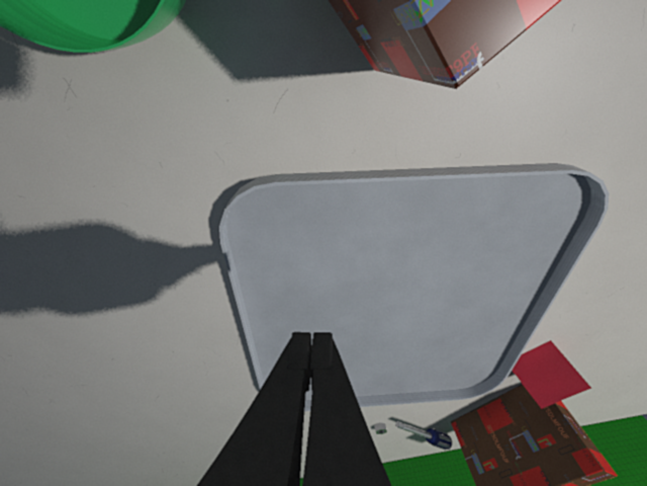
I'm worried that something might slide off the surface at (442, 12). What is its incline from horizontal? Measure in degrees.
0

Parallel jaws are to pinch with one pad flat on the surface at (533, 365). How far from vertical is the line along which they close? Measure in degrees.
47

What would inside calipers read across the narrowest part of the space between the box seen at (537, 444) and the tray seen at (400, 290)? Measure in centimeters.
5

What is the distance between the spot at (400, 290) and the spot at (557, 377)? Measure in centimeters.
23

